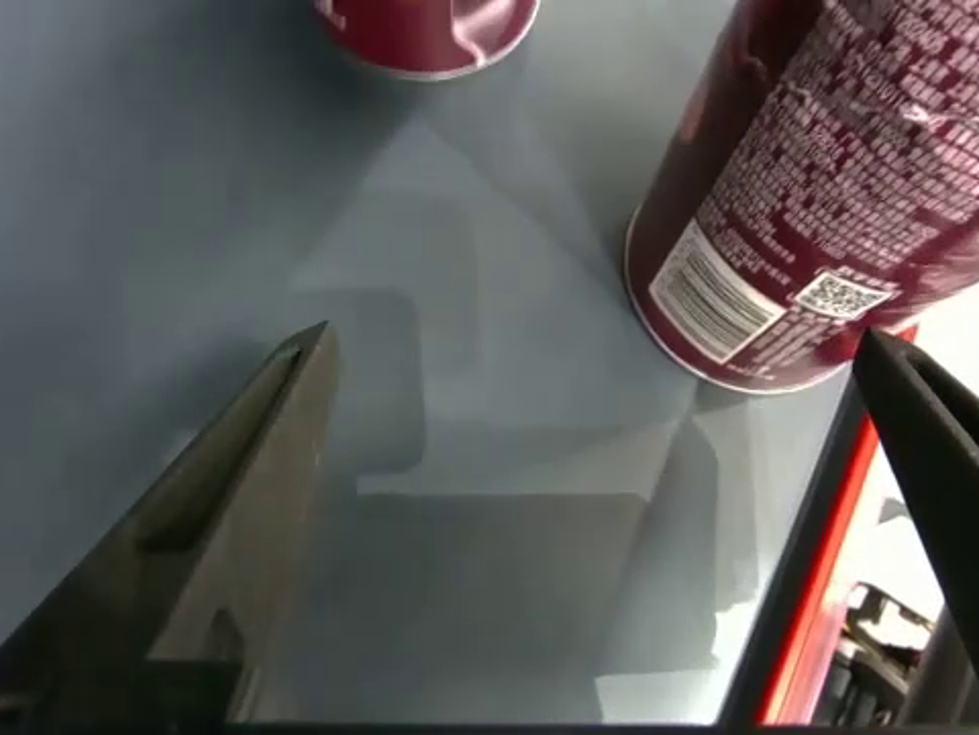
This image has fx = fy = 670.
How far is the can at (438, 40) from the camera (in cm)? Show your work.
Real span ≈ 4.9 cm
Opposite edges: (337, 40), (519, 40)
Span in the image = 519 - 337 = 182 px
Distance = focal length × real span / span in the image = 670 × 4.9 / 182 = 18.0 cm
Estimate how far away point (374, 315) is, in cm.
16.7
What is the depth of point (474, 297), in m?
0.17
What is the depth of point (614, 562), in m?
0.15
